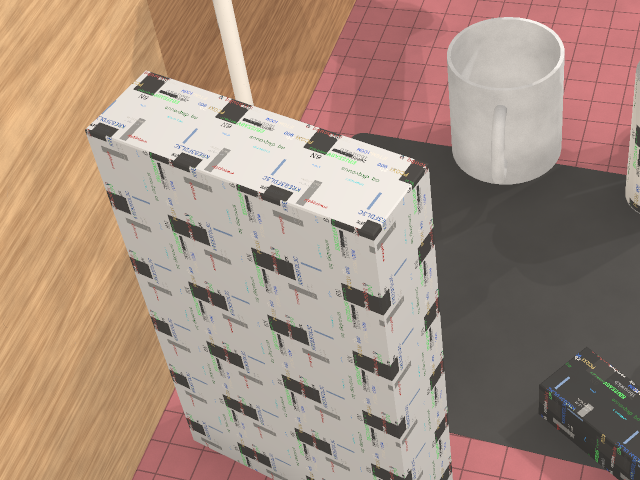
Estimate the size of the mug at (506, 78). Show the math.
Actual size ≈ 13.4 cm
Endpoints: (506, 17), (506, 183)
Size in pixels = 183 - 17 = 166 px
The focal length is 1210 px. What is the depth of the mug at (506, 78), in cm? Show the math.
Depth = focal length × actual size / size in pixels = 1210 × 13.4 / 166 = 97.7 cm
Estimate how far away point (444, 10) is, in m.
1.163
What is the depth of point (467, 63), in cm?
100.0
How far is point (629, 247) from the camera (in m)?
0.932
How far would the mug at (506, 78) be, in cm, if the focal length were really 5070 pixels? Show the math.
Depth = focal length × actual size / size in pixels = 5070 × 13.4 / 166 = 409.3 cm
